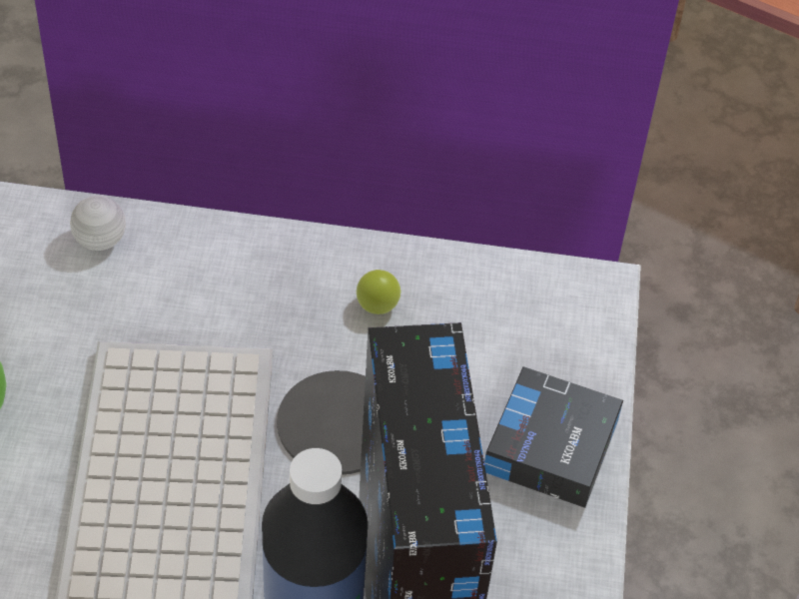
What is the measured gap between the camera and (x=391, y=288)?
126.4 centimetres

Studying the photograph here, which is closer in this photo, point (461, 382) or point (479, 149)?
point (461, 382)

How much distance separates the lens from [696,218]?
7.530 ft

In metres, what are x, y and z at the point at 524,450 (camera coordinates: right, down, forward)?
(0.089, 0.107, 1.181)

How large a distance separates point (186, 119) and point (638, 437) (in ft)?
2.501

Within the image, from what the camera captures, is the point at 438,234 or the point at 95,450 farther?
the point at 438,234

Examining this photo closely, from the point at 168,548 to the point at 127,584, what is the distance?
0.037 m

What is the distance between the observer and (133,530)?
3.744 ft

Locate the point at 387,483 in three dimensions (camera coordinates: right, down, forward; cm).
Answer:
(-0.7, 10.2, 92.9)

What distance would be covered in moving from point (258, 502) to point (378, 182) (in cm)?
54.3

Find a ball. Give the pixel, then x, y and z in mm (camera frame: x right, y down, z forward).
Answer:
[98, 223], at (-231, -59, 1281)

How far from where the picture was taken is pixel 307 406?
1.224 m

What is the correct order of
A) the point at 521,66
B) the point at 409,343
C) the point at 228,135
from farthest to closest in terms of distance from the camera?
the point at 228,135, the point at 521,66, the point at 409,343

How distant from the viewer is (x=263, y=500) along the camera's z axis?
3.862 ft

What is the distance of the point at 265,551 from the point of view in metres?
1.010

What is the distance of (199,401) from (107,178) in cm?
53.4

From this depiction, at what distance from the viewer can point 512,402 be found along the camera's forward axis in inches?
47.49

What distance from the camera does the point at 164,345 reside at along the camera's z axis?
124.0cm
